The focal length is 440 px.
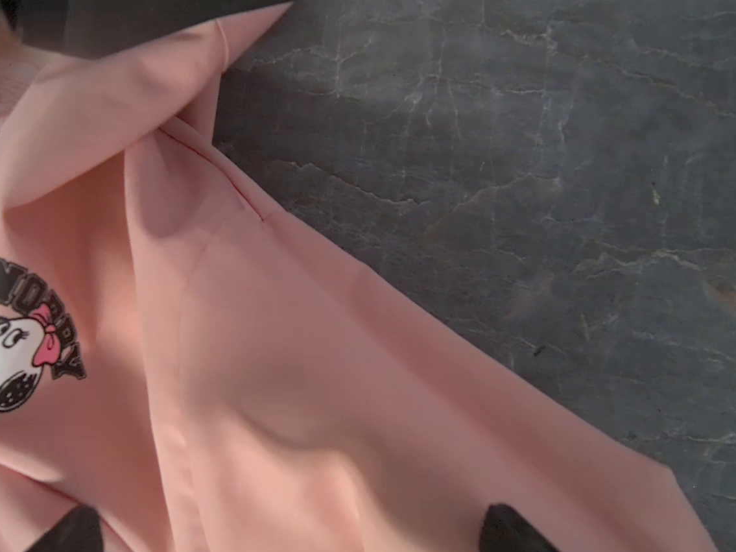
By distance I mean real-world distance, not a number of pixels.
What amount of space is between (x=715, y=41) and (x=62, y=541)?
0.885 ft

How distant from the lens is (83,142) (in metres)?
0.12

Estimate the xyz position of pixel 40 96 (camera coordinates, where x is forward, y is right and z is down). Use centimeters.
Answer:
(11.3, -9.6, -5.0)

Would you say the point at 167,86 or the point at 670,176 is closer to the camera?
the point at 167,86

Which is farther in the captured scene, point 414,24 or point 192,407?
point 414,24

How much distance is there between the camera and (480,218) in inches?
8.18

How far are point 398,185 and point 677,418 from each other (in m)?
0.15

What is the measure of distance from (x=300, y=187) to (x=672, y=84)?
158 millimetres

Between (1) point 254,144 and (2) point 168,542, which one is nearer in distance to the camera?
(2) point 168,542

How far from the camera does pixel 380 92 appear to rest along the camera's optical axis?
20.7 cm

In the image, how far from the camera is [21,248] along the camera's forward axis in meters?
0.12

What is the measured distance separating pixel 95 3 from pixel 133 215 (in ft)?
0.18

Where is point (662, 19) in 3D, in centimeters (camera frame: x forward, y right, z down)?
(20.5, 11.7, -9.8)

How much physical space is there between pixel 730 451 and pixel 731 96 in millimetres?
135

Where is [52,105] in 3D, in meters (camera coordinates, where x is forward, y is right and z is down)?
(0.114, -0.092, -0.047)

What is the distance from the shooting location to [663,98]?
0.21m

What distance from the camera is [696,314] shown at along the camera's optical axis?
0.681ft

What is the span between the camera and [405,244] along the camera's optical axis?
0.21 metres

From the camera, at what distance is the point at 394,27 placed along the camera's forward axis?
206 mm

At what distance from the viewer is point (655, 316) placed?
8.18 inches

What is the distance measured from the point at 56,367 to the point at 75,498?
1.62 inches
